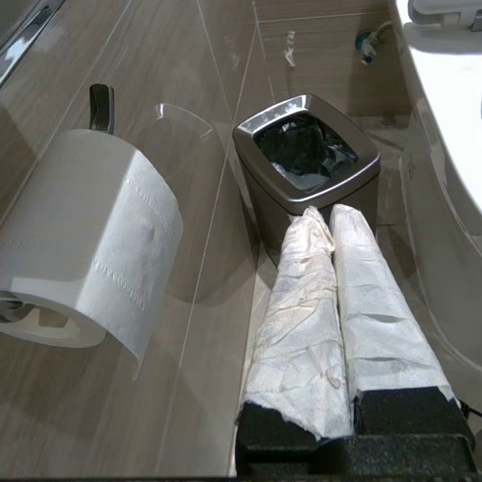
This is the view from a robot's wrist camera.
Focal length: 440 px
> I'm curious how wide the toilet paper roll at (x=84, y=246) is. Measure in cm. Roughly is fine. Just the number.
10
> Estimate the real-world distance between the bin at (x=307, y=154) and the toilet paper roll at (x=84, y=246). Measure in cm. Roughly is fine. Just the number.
61
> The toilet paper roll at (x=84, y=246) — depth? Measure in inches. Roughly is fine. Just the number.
9
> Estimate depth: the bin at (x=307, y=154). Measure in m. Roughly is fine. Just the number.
0.79
